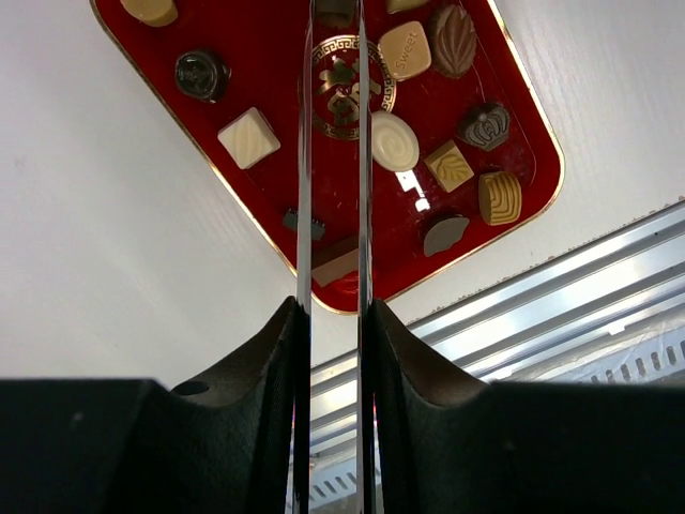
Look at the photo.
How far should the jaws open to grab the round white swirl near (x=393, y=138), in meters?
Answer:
~0.026 m.
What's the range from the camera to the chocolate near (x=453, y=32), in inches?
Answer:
~8.2 in.
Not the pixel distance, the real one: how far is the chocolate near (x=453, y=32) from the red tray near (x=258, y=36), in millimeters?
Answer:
~102 mm.
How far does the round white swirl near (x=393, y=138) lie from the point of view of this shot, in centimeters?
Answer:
~23.3 cm.
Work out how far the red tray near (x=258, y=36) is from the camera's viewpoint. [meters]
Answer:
~0.224 m.
